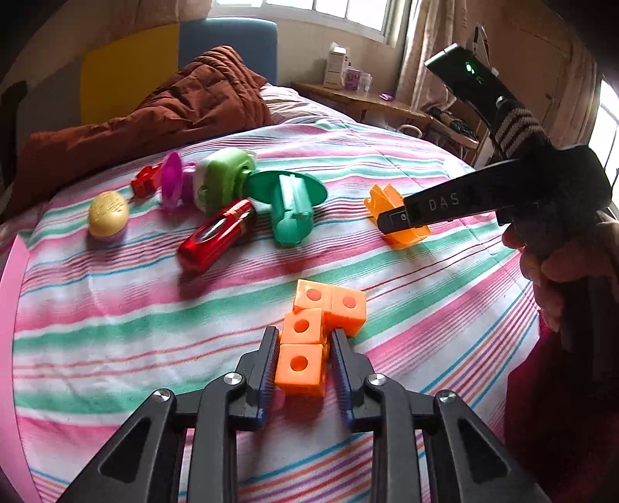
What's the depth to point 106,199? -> 6.0 in.
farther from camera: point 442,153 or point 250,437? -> It would be point 442,153.
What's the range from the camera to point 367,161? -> That's 12.0 in.
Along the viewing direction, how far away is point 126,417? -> The camera is 3.0 in from point 126,417.
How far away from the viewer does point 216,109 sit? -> Somewhere near 11.5 in.
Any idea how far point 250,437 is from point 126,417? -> It's about 2.6 in.
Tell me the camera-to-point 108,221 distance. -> About 5.4 in.
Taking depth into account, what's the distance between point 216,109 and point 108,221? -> I'd say 10.4 in.
